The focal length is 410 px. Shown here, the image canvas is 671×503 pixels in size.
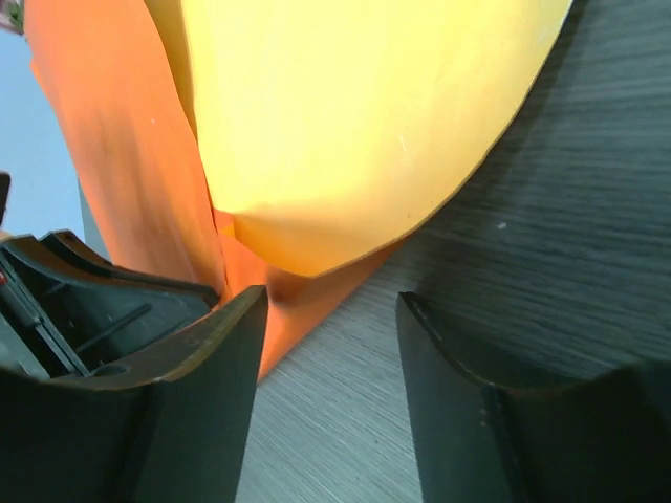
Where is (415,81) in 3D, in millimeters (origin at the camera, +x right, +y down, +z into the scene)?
(25, -54, 131)

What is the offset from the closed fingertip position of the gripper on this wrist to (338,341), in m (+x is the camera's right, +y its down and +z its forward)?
(0.003, 0.023, 0.039)

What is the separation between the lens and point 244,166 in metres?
0.22

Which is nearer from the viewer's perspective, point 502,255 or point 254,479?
point 502,255

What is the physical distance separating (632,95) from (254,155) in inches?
6.38

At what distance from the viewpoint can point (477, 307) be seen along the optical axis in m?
0.13

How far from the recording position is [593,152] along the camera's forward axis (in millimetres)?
100

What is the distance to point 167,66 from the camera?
0.831 feet

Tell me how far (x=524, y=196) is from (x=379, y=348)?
8.5 cm

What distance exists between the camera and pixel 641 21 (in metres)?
0.09

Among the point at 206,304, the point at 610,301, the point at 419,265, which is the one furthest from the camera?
the point at 206,304

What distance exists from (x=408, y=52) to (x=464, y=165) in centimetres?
4.1

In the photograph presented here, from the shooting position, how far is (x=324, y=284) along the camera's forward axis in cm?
16.9

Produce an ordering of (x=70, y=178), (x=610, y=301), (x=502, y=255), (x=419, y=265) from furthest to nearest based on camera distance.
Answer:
(x=70, y=178) > (x=419, y=265) > (x=502, y=255) > (x=610, y=301)

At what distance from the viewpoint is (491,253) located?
12.4 cm

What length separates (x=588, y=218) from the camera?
10.3cm

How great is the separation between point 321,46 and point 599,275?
0.13 m

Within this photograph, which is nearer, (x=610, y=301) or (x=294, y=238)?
(x=610, y=301)

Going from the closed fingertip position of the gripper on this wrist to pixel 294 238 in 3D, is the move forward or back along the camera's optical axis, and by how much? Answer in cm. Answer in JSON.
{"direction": "forward", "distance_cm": 4.6}

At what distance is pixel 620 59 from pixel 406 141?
0.06 m

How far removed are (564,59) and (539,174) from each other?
2.9 cm

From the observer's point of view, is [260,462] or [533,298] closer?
[533,298]

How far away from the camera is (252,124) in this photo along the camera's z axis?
208mm

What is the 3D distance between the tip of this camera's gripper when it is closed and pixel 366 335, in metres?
0.03

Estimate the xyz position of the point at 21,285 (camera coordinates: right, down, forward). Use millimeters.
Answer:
(-180, 20, 231)

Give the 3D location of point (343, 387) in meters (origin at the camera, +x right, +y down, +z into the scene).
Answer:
(0.003, 0.063, 0.190)

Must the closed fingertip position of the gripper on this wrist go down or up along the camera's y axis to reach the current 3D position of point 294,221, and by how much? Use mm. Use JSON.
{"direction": "up", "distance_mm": 32}
